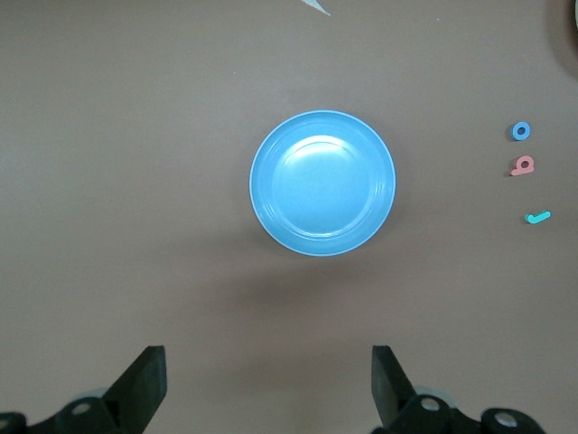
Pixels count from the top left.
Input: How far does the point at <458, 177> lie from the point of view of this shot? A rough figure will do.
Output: Around 50 cm
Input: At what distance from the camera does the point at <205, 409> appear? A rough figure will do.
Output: Around 55 cm
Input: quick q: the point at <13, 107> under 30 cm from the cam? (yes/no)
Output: No
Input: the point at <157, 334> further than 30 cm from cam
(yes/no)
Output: Yes
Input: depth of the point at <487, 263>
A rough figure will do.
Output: Around 52 cm
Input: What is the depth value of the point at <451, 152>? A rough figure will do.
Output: Around 49 cm
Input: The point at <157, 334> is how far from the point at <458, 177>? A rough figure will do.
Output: Around 50 cm
